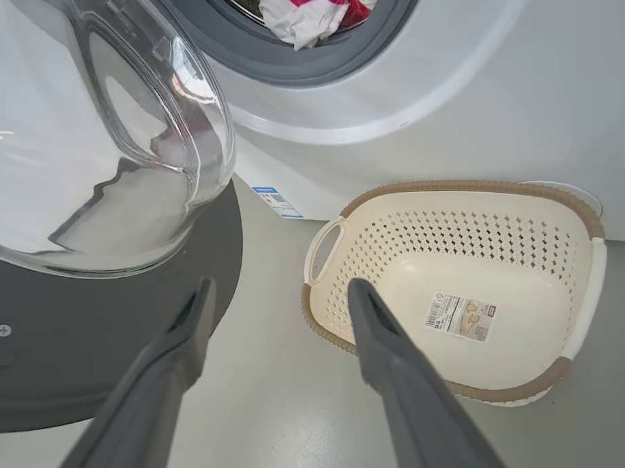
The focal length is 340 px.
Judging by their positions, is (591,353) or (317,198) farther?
(317,198)

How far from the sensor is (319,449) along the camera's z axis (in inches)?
18.75

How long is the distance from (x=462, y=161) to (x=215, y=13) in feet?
1.200

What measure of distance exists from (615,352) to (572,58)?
318 millimetres

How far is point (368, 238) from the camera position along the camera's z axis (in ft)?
1.798

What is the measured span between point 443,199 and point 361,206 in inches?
4.30

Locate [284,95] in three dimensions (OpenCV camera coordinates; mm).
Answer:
(-40, -185, 462)

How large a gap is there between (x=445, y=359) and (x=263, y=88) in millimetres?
445

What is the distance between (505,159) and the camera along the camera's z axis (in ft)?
1.276

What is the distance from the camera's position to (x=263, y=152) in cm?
57.0

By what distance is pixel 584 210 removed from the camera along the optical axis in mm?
346

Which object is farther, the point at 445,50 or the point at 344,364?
the point at 344,364

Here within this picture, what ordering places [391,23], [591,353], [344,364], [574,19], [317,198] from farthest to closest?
[317,198], [344,364], [591,353], [391,23], [574,19]

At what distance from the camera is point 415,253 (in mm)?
576

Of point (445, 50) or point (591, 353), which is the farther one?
point (591, 353)

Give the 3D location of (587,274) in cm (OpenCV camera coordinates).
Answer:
(24.1, 3.6, 31.6)

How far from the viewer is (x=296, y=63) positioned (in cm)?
44.0

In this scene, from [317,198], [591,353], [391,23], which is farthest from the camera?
[317,198]

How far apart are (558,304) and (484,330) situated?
0.090 meters

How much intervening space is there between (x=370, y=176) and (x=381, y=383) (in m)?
0.455

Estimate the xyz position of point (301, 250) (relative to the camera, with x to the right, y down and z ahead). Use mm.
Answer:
(-27, 37, 739)

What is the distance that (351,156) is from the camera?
48.5 cm

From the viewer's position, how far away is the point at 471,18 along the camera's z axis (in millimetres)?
299
